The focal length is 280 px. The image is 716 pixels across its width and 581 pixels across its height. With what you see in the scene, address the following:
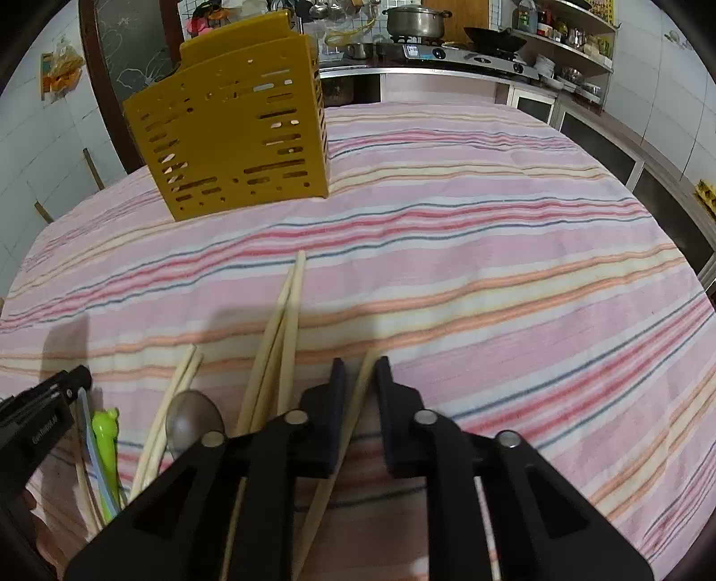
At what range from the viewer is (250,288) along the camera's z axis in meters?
0.155

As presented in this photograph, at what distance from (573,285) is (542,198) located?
0.097 metres

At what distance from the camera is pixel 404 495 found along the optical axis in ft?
0.290

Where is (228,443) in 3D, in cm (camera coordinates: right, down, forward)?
(-3.9, 4.5, 6.7)

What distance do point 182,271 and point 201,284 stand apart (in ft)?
0.089

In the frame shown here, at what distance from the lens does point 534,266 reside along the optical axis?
150 millimetres

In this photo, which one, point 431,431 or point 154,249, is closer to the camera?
point 431,431

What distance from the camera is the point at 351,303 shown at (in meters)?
0.146

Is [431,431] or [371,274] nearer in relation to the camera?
[431,431]

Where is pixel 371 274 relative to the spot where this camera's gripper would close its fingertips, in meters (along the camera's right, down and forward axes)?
(0.006, -0.047, 0.027)

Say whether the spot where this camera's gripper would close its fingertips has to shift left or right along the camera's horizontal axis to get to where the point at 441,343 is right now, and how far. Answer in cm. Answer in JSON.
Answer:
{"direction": "right", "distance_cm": 3.9}

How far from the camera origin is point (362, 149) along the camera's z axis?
25.0cm

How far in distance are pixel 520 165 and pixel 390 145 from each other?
140 mm

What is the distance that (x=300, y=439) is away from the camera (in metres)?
0.072

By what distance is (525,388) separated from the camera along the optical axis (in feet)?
0.358

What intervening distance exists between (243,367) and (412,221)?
13.8 cm

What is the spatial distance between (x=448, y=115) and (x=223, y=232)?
32.1cm

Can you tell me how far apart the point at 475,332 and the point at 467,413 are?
0.041 m

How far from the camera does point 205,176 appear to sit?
0.601 feet

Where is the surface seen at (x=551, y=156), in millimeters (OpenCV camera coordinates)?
(235, -168, 245)

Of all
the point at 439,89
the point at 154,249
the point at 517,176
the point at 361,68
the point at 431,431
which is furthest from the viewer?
the point at 439,89

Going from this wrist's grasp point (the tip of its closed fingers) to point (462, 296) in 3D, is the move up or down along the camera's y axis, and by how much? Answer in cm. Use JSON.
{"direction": "up", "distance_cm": 3.4}

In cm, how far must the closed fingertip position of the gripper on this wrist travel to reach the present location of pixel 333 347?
1.7

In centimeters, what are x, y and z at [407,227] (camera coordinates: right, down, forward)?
(3.2, -4.3, 17.6)

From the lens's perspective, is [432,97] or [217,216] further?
[432,97]

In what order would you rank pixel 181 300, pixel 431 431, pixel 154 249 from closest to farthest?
pixel 431 431 < pixel 181 300 < pixel 154 249

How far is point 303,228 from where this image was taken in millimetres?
182
